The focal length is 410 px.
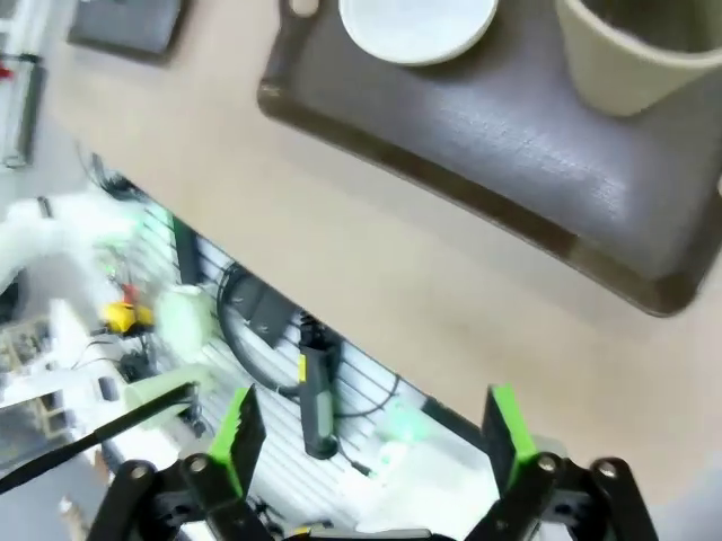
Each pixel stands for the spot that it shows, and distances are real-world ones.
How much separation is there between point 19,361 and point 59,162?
4.959ft

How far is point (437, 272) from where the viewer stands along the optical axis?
1.065 feet

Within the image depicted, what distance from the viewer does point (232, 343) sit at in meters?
0.657

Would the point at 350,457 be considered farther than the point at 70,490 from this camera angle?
No

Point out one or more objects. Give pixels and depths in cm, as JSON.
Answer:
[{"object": "bluish white bowl", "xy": [419, 21], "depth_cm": 26.1}, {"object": "tan brown tumbler", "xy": [636, 56], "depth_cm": 10.7}]

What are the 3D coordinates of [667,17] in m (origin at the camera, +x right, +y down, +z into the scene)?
(0.215, -0.188, 0.190)

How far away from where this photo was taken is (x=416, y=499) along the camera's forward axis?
0.417m

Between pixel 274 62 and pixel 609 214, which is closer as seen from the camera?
pixel 609 214

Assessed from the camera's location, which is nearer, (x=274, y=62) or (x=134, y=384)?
(x=274, y=62)

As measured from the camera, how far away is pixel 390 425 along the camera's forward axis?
540mm

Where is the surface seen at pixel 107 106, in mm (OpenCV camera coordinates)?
(-395, -265, 498)

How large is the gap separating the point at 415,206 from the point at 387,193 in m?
0.027

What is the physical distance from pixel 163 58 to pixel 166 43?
3.5 cm

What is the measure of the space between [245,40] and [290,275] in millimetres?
251

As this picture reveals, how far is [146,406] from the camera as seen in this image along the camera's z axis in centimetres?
54.0

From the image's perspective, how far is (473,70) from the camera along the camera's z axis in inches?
10.66

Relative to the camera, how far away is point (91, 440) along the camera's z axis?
44.8 cm

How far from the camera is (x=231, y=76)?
0.378 metres
